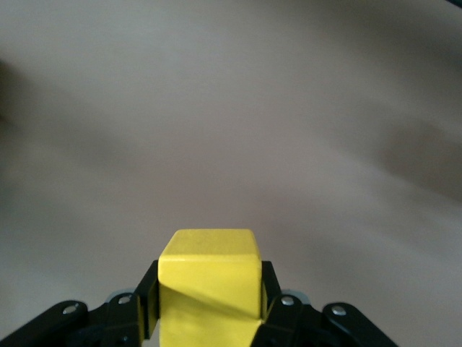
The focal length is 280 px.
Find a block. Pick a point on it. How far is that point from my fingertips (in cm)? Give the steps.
Where the fingertips would meet: at (214, 276), depth ≈ 16.4 cm
Block: at (209, 267), depth ≈ 13.0 cm
Ahead = object depth − fingertip depth = 13.0 − 16.4 = -3.4 cm
Right of the fingertips ≈ 0.0 cm
Down from the fingertips ≈ -1.7 cm
Straight-line distance = √(ahead² + right² + down²) = √((-3.4)² + 0.0² + (-1.7)²) = 3.8 cm
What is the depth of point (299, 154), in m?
0.481
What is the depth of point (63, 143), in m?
0.505
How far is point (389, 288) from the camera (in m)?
0.520
